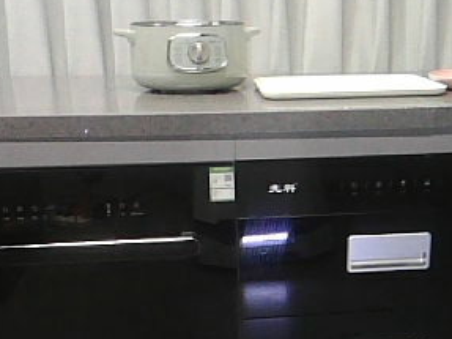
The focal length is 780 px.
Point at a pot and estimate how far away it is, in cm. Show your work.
Pixel: (178, 55)
Edges: (186, 21), (186, 92)
Apparent size = 92 - 21 = 71 px
Actual size ≈ 13.6 cm
Distance = focal length * actual size / apparent size = 780 * 13.6 / 71 = 149.4 cm
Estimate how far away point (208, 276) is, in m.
1.475
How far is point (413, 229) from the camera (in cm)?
150.8
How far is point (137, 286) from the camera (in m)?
1.459
